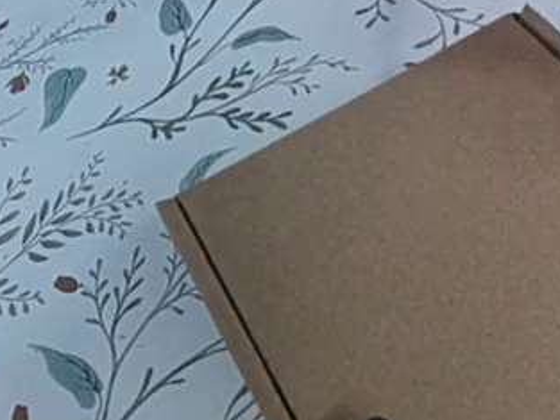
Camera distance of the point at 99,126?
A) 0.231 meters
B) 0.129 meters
A) 0.231 meters
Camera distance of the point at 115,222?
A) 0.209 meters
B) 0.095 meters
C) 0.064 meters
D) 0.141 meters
A) 0.209 meters
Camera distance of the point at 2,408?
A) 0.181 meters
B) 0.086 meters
A) 0.181 meters
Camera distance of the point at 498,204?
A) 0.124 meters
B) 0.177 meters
A) 0.124 meters
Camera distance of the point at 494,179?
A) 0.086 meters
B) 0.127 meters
B) 0.127 meters
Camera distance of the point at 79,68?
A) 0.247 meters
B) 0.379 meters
A) 0.247 meters
